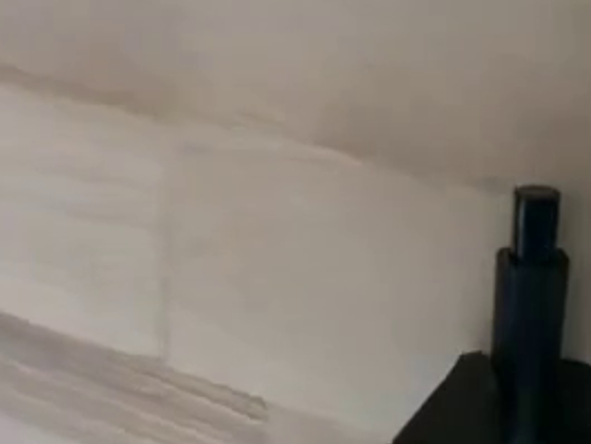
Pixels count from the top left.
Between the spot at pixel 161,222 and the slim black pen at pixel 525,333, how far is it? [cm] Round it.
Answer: Approximately 5 cm
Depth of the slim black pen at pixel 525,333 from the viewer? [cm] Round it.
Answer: Approximately 8 cm
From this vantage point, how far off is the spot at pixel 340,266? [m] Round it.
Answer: Approximately 0.09 m
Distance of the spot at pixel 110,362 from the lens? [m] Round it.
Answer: Approximately 0.12 m
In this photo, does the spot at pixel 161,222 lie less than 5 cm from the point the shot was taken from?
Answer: No
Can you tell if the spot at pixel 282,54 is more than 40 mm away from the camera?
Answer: Yes
